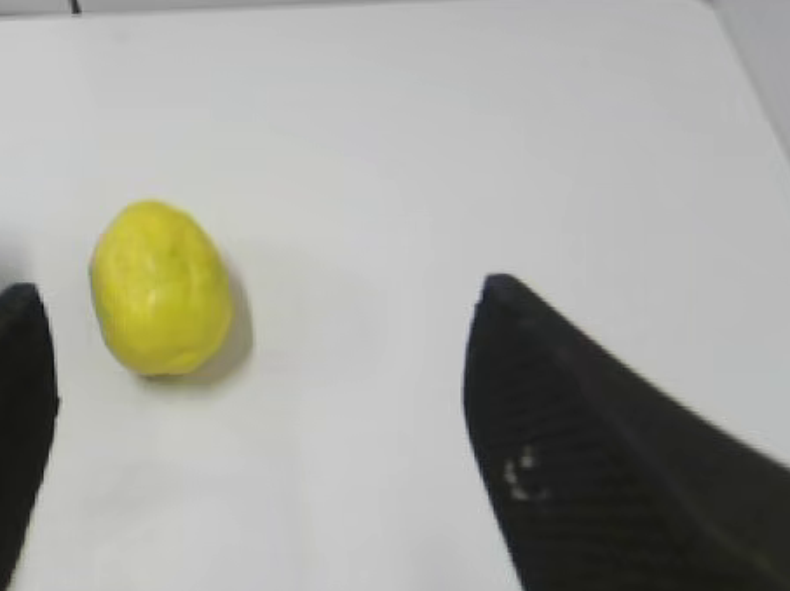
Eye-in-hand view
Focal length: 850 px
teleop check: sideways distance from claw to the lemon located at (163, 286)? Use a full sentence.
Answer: For the fingers to line up with the lemon located at (163, 286), the hand should shift 0.038 meters left.
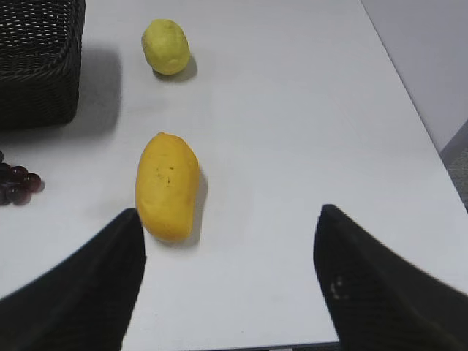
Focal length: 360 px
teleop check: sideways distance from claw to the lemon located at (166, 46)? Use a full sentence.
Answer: For the fingers to line up with the lemon located at (166, 46), the hand should shift 0.072 meters left.
